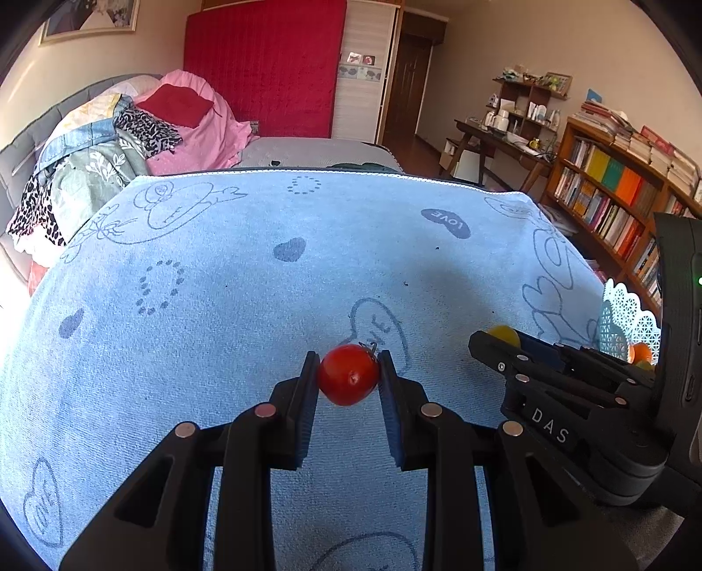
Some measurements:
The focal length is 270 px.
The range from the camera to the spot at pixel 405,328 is 20.7cm.
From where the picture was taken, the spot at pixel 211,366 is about 15.8cm away.
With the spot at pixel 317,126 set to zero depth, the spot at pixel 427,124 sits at 154.2cm.
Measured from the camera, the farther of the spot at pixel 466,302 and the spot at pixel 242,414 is the spot at pixel 466,302.
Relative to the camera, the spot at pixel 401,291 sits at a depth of 23.5cm.
